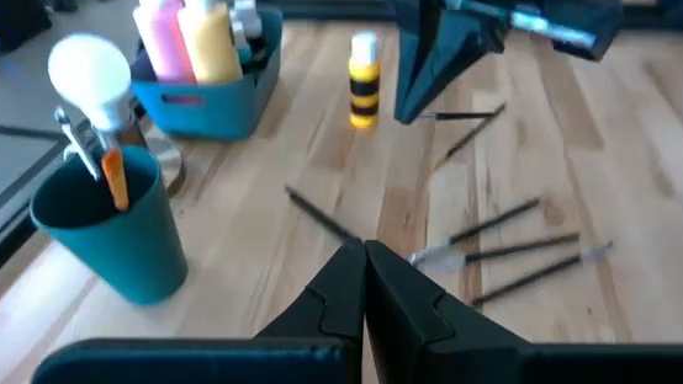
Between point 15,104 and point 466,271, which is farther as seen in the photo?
point 15,104

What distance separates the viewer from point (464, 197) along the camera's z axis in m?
0.381

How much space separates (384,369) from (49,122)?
102.25 inches

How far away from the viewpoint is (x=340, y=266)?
87 mm

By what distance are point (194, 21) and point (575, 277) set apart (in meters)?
0.399

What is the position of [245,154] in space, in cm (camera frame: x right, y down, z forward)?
(-10.6, -4.2, 44.0)

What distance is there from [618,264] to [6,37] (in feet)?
12.352

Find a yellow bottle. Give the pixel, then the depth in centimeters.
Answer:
(361,81), 43.2 centimeters

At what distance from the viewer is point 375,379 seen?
26.3 centimetres

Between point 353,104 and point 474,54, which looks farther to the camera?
point 353,104

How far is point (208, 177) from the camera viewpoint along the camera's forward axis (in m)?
0.415

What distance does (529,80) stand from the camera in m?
0.526

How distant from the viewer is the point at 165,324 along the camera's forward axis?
297 millimetres

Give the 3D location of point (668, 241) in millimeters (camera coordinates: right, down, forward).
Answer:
(270, 41, 335)

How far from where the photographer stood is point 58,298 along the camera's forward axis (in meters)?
0.315

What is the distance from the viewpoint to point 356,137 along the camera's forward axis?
0.455 meters

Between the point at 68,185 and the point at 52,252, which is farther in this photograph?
the point at 52,252

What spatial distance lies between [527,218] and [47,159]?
7.181 feet
